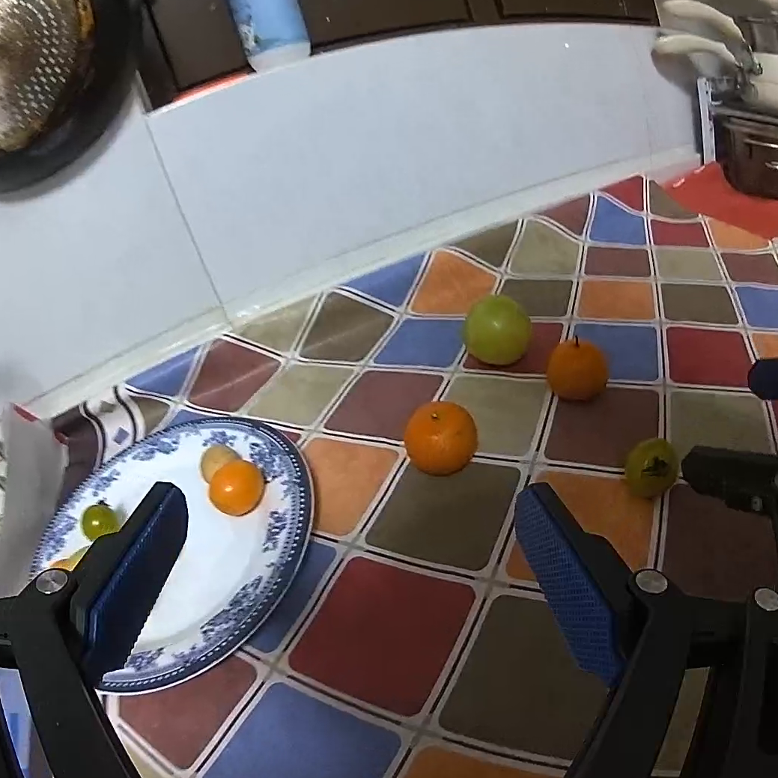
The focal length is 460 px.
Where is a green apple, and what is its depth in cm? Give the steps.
Pixel: (496, 329)
Endpoints: (466, 315), (528, 346)
Apparent size = √((528 − 466)² + (346 − 315)²) = 69 px
Actual size ≈ 4.8 cm
Depth = focal length × actual size / apparent size = 460 × 4.8 / 69 = 32.0 cm
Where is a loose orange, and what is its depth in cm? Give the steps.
Pixel: (442, 437)
Endpoints: (440, 400), (440, 476)
Apparent size = 476 − 400 = 76 px
Actual size ≈ 4.2 cm
Depth = focal length × actual size / apparent size = 460 × 4.2 / 76 = 25.4 cm
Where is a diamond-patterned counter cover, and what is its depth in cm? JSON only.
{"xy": [377, 609], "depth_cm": 19.6}
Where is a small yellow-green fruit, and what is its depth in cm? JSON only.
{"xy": [650, 469], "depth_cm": 18.4}
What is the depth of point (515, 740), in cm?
12.4
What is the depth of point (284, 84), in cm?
33.8
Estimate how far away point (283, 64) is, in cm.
33.1
